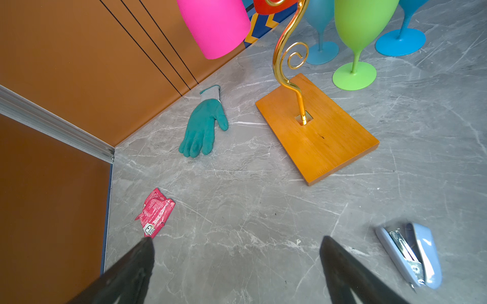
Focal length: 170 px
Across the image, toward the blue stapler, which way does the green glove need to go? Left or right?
right
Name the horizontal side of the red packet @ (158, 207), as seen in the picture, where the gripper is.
right
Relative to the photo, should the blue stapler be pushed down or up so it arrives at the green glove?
up
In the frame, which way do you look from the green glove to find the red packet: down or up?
down
